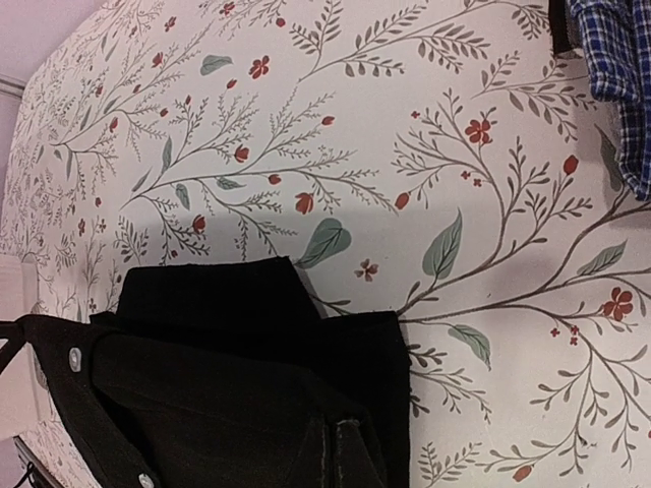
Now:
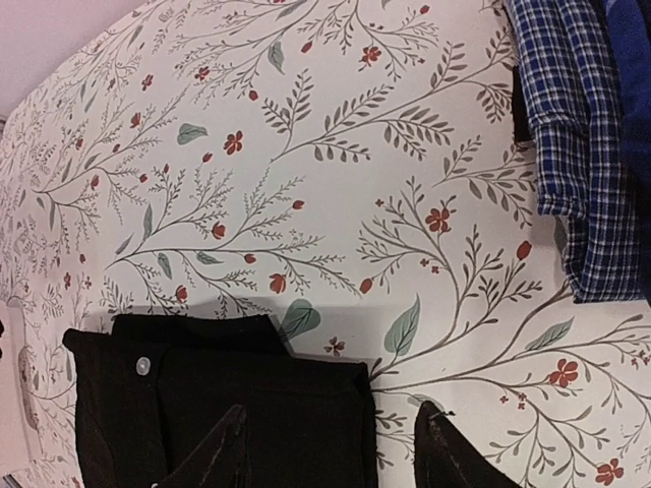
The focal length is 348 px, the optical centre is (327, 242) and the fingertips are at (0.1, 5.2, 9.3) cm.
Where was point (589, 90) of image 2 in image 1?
out of view
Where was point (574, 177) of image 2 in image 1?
[623, 61]
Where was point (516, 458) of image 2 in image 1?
[566, 404]
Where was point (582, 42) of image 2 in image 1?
out of view
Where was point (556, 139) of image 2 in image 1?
[601, 22]
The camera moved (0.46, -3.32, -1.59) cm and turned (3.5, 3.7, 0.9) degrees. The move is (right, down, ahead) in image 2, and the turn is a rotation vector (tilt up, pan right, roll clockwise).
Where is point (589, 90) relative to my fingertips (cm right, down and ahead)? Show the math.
In image 1: out of view, so can't triangulate
Depth by eye ≈ 8.9 cm
Right of the camera ≈ 9.1 cm
Down from the camera ≈ -5.3 cm
From the fingertips = (right, down, depth) - fingertips = (9.1, -5.3, 8.9) - (0.1, 5.2, 9.3) = (9.0, -10.5, -0.4) cm
Is that point where the fingertips would close? no
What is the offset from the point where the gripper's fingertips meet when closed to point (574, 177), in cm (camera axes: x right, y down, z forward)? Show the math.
In image 1: (623, 61)
Lens distortion: too large to triangulate
Depth by eye ≈ 10.0 cm
Right of the camera ≈ 8.7 cm
Down from the camera ≈ -2.3 cm
From the fingertips = (right, down, depth) - fingertips = (8.7, -2.3, 10.0) - (0.1, 5.2, 9.3) = (8.6, -7.5, 0.7) cm
Is that point where the fingertips would close? no
